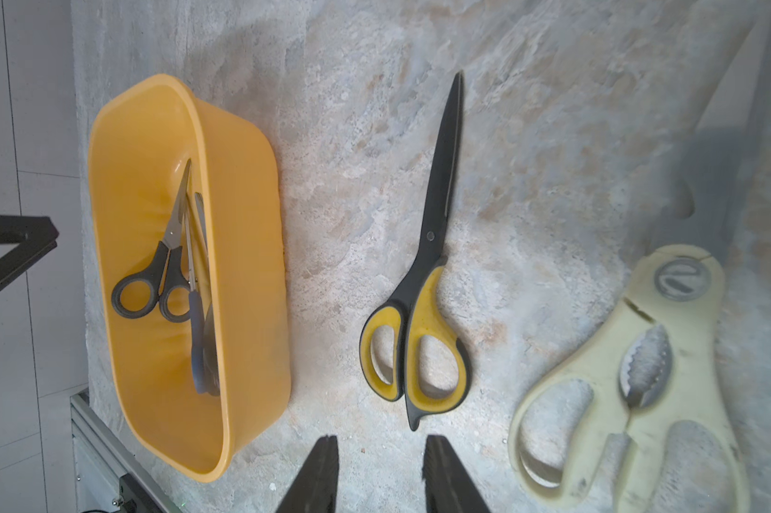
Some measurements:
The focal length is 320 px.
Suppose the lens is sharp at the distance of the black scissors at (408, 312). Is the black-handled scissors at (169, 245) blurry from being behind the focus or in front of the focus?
behind the focus
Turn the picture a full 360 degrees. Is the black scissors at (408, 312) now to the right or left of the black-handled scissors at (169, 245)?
right
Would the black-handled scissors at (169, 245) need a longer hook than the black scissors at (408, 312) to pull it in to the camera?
yes
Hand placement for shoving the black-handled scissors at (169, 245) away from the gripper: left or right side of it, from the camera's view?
right
